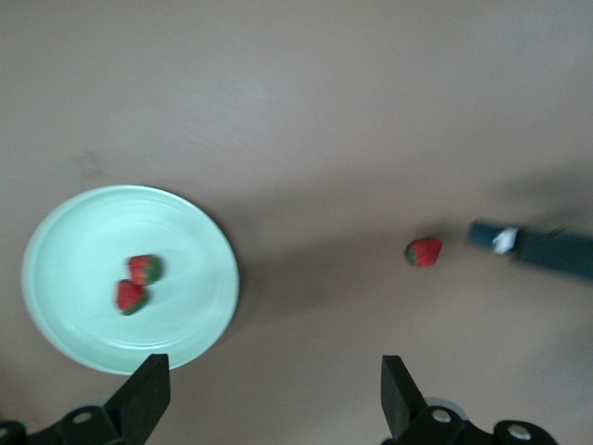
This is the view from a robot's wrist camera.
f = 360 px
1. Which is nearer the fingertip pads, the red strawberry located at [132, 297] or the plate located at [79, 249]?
red strawberry
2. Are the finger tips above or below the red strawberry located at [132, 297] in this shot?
below
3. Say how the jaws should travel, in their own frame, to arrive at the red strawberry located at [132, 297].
15.7 cm left, 2.5 cm down, 19.2 cm forward
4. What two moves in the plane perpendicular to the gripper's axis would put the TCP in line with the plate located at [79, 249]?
21.1 cm left, 2.2 cm up
